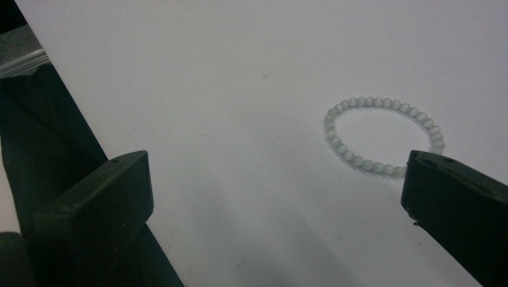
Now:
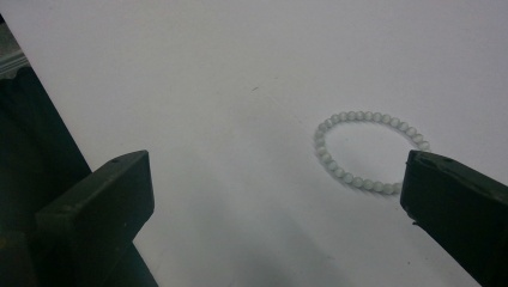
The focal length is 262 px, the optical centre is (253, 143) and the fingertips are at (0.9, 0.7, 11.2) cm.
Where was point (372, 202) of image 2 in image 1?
[381, 185]
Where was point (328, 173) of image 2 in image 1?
[338, 157]
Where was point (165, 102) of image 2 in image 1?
[177, 90]
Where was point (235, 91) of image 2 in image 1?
[245, 79]
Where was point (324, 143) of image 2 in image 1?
[333, 127]
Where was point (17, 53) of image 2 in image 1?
[38, 51]
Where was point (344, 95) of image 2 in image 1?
[353, 82]
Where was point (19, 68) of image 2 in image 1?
[39, 66]
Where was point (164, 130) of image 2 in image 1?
[176, 117]
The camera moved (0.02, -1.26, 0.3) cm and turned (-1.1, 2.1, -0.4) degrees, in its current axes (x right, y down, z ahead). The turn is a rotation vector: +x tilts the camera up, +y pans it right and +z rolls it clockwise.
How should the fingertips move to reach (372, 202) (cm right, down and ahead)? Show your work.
In image 1: (381, 185)
Lens distortion: small
With the camera's turn undone = (381, 185) rotated by (1.1, -2.1, 0.4) degrees = (369, 180)
Shift in y = 180 - 202 = -22 px
Pixels from centre = 180 - 143 = 37 px
Depth = (focal length * move down - pixels from centre * move ahead) / shift = (262 * (-1.26) - 37 * 0.3) / (-22) = (-330.12 - 11.1) / (-22) = -341.22 / (-22) = 15.5 cm
Right of the camera = (x - centre x) * depth / focal length = (372 - 253) * 15.5 / 262 = 7.0 cm
Down from the camera = (y - centre y) * depth / focal length = (202 - 143) * 15.5 / 262 = 3.5 cm
Offset = (right, down, depth) - fingertips = (7.0, 3.5, 15.5) - (0.9, 0.7, 11.2) = (6.1, 2.8, 4.3) cm
If I closed now, would that point be between the fingertips? no
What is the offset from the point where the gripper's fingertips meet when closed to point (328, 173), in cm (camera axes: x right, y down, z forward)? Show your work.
In image 1: (338, 157)
Lens distortion: small
With the camera's turn undone = (338, 157) rotated by (1.1, -2.1, 0.4) degrees = (327, 152)
Shift in y = 152 - 173 = -21 px
Pixels from centre = 152 - 143 = 9 px
Depth = (focal length * move down - pixels from centre * move ahead) / shift = (262 * (-1.26) - 9 * 0.3) / (-21) = (-330.12 - 2.7) / (-21) = -332.82 / (-21) = 15.8 cm
Right of the camera = (x - centre x) * depth / focal length = (328 - 253) * 15.8 / 262 = 4.5 cm
Down from the camera = (y - centre y) * depth / focal length = (173 - 143) * 15.8 / 262 = 1.8 cm
Offset = (right, down, depth) - fingertips = (4.5, 1.8, 15.8) - (0.9, 0.7, 11.2) = (3.6, 1.1, 4.6) cm
If I closed now, would that point be between the fingertips? no
